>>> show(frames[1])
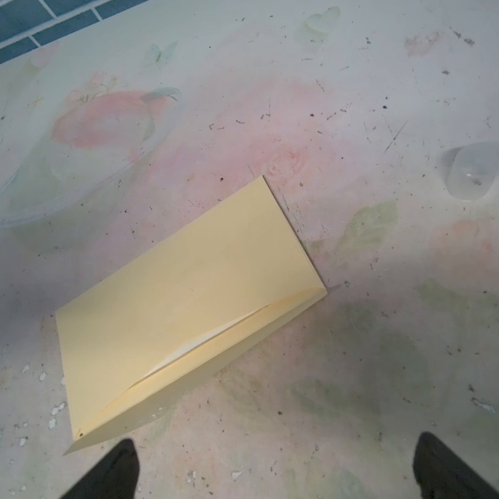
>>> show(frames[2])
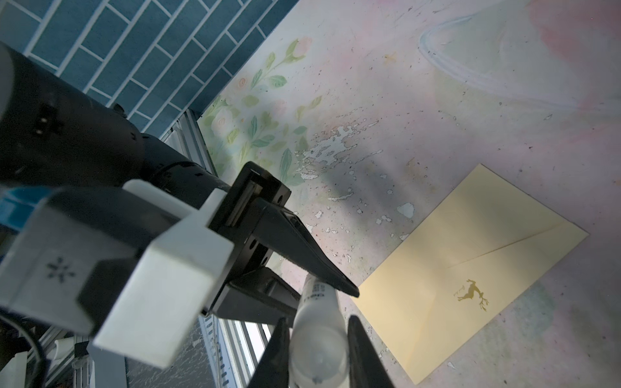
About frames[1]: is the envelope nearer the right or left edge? left
